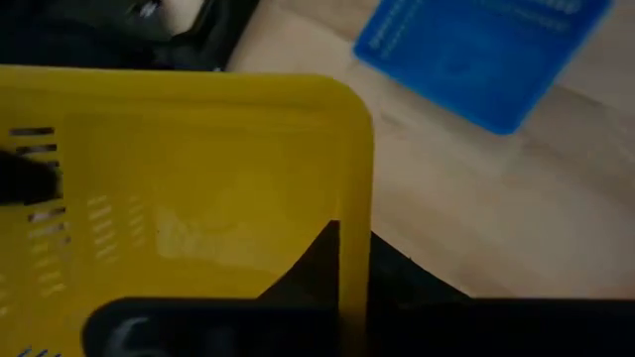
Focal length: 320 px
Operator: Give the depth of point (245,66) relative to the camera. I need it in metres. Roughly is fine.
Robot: 0.43
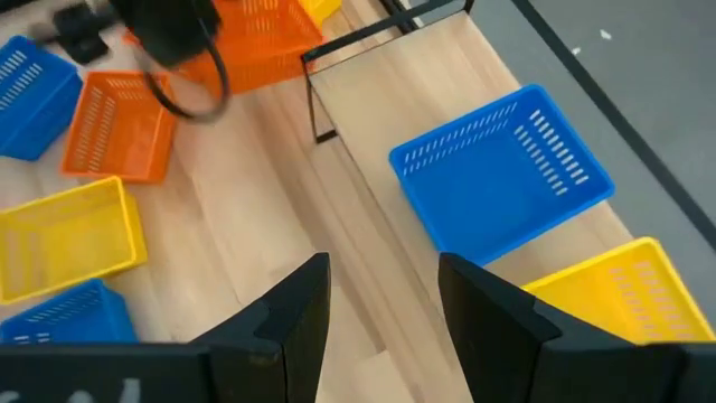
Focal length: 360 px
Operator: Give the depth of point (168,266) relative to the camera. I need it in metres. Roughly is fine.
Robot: 0.47
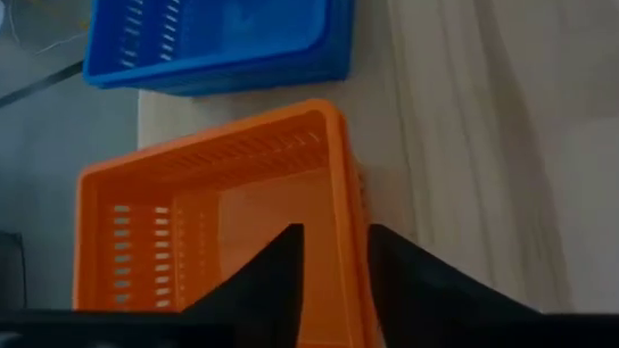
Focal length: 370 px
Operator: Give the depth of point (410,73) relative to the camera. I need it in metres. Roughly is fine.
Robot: 0.34
